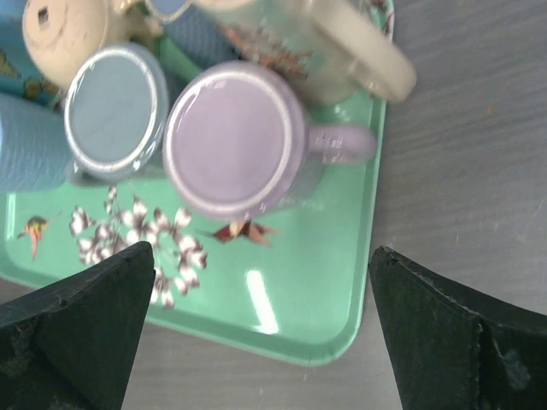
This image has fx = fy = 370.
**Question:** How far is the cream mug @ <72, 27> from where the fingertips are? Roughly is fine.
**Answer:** About 26 cm.

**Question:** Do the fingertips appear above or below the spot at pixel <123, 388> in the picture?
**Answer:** Above.

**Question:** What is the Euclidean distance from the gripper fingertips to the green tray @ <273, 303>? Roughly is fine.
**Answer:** About 18 cm.

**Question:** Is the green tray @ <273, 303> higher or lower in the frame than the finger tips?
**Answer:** Lower.

